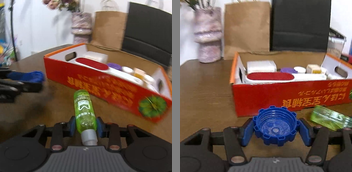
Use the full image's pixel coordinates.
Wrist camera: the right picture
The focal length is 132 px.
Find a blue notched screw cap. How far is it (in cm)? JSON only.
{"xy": [275, 126], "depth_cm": 14.6}
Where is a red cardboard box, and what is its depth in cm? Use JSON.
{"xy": [295, 94], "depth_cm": 24.2}
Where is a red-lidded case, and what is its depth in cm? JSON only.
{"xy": [270, 76], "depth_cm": 34.4}
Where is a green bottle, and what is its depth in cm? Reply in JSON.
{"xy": [332, 117], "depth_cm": 21.2}
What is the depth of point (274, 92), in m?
0.228
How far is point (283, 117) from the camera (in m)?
0.153
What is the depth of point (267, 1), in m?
0.482
